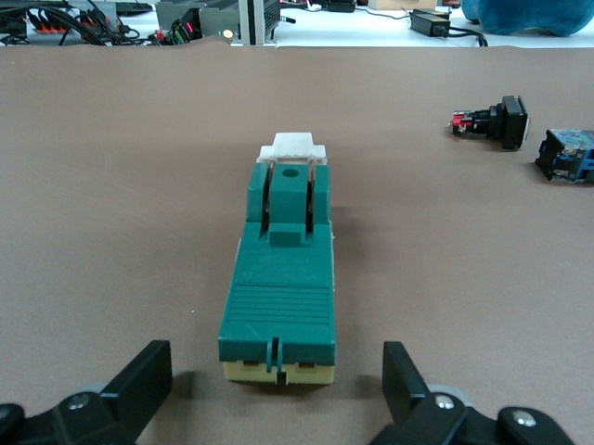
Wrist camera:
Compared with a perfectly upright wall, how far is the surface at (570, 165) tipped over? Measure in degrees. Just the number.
3
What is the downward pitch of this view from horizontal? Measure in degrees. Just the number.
37
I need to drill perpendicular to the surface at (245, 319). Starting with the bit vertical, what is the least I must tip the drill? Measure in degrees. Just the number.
2
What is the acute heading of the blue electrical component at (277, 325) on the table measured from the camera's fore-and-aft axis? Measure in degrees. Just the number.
3
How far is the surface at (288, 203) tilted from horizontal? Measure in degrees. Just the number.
68
